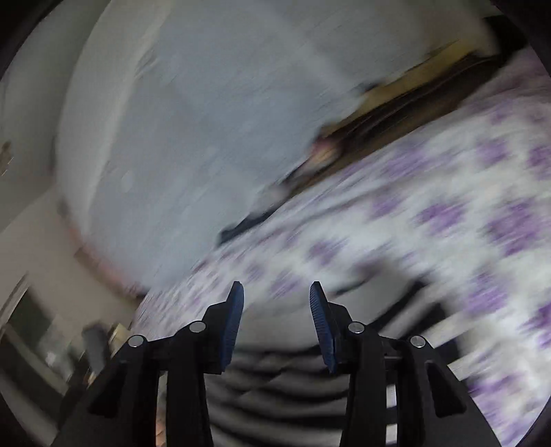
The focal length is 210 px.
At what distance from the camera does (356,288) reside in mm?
209

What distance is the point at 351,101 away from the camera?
12.06 inches

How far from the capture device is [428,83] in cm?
25.3

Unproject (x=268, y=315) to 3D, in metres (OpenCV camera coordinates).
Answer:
(-0.012, 0.114, 0.285)

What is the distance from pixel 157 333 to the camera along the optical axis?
590 millimetres

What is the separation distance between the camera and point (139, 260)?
2.806 ft

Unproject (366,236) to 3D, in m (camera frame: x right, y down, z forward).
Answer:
(0.104, 0.002, 0.233)

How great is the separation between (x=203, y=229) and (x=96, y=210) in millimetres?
603

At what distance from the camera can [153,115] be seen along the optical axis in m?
0.46

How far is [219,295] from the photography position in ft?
1.47

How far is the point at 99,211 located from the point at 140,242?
0.28 m

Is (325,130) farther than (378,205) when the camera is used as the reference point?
Yes

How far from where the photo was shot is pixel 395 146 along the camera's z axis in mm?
271

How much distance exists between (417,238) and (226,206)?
51.3 cm

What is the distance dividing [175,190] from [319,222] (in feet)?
1.65

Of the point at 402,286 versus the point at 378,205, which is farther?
the point at 378,205

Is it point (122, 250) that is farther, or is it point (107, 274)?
point (107, 274)

